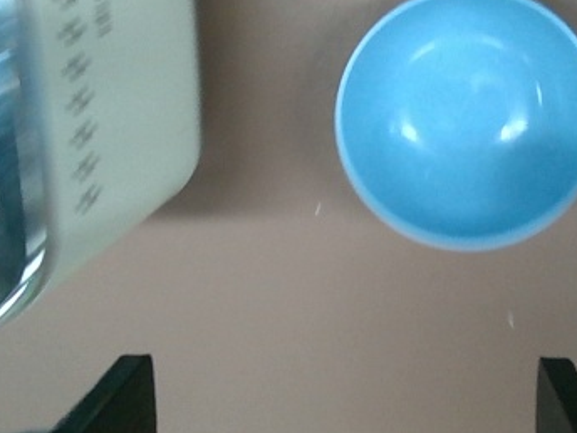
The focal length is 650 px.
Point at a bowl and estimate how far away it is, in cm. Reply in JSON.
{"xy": [472, 101], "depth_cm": 36.8}
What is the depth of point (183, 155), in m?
0.358
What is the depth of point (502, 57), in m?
0.355
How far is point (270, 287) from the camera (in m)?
0.421
